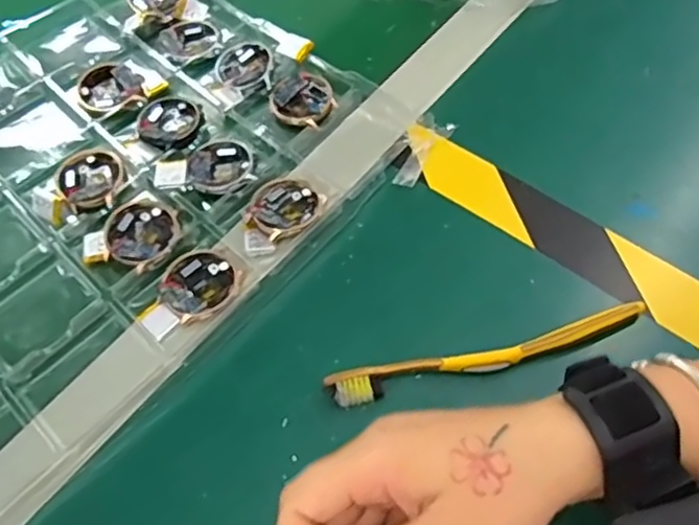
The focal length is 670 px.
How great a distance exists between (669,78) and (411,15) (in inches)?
7.83

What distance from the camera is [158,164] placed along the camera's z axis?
0.441 meters

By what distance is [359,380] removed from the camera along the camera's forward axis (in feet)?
1.197

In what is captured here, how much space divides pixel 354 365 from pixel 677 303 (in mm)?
188

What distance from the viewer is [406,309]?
39.8 cm

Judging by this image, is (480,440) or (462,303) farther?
(462,303)

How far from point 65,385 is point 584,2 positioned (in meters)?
0.448

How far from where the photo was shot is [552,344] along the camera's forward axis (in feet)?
1.207

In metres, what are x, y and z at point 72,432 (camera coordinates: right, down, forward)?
(-0.147, 0.089, 0.370)

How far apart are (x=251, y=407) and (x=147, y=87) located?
0.844ft

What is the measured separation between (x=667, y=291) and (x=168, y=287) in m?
0.290

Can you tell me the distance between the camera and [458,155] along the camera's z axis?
1.437ft

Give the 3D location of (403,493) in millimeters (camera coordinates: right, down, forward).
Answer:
(21, 87, 262)

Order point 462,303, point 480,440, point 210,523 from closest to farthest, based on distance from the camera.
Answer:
point 480,440, point 210,523, point 462,303

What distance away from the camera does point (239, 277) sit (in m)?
0.404

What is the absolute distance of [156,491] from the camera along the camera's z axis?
1.160ft

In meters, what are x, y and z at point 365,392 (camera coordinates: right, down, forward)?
(0.009, 0.068, 0.364)

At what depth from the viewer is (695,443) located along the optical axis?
0.889 ft

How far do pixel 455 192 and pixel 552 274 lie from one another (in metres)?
0.080

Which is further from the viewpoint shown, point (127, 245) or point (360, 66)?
point (360, 66)

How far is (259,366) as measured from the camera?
1.251ft

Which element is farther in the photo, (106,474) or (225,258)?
(225,258)

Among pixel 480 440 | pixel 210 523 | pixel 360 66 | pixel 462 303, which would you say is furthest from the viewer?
pixel 360 66
